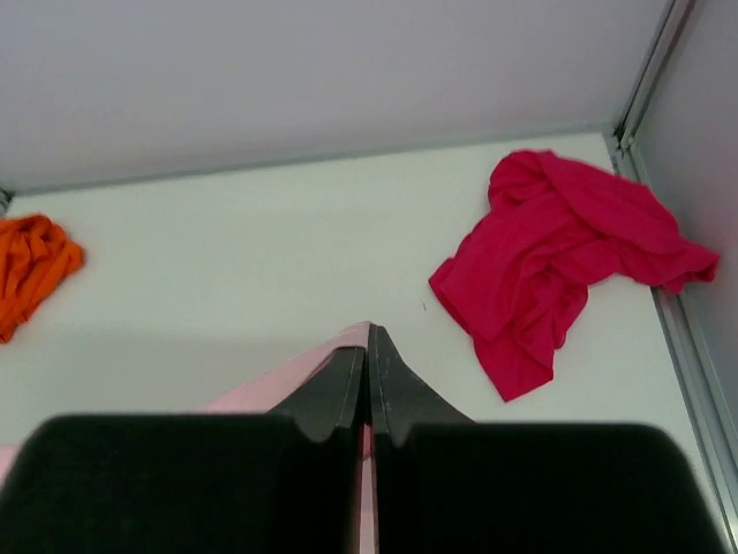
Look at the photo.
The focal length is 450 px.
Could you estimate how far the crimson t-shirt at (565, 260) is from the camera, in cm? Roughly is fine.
About 58 centimeters from the camera.
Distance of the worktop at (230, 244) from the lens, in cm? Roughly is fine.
73 centimeters, roughly.
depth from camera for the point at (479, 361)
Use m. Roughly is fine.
That's 0.57 meters.
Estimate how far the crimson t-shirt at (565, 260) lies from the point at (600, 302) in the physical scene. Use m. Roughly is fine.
Roughly 0.07 meters.
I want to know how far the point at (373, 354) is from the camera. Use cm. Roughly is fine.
Somewhere near 12 centimeters.
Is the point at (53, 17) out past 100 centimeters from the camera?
No.
